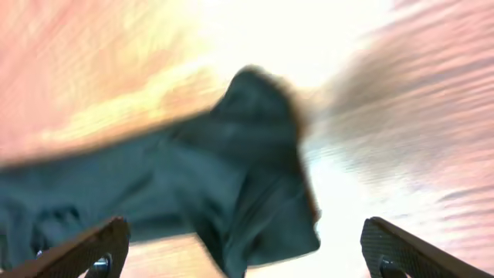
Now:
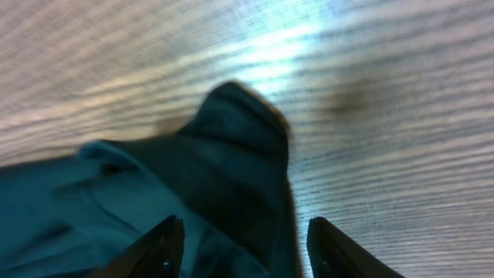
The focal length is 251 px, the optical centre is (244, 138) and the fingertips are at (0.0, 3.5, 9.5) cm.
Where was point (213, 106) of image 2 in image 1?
[235, 86]
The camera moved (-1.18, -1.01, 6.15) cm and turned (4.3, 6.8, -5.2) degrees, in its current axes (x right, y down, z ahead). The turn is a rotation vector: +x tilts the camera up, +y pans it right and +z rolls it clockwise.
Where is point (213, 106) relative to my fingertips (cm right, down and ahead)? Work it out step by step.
Same point in image 1: (235, 86)
Lens distortion: small
Corrected for the turn = (235, 86) rotated by (-4.3, -6.8, 5.2) degrees = (209, 103)
Disparity in x = 209 - 213 = -4 px, too small to triangulate
Estimated depth ≈ 14.0 cm
Right of the camera = (x - centre x) · depth / focal length = (213 - 244) · 14.0 / 251 = -1.7 cm
Down from the camera = (y - centre y) · depth / focal length = (106 - 138) · 14.0 / 251 = -1.8 cm
From the fingertips = (right, down, depth) - fingertips = (-1.7, -1.8, 14.0) - (0.0, 3.5, 9.5) = (-1.7, -5.3, 4.5) cm
Would closing now pinch that exact spot? no
